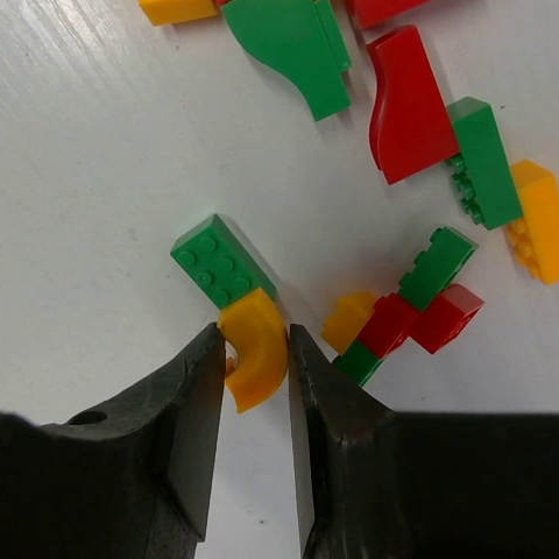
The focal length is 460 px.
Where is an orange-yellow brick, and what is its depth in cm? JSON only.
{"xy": [543, 223], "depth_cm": 12.1}
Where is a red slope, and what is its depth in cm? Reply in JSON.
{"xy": [408, 104], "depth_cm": 10.8}
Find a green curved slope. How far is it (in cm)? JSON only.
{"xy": [292, 48], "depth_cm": 10.2}
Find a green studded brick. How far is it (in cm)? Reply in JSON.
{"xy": [224, 260], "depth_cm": 13.2}
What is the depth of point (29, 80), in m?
0.122
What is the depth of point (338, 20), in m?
0.112
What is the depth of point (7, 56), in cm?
11.9
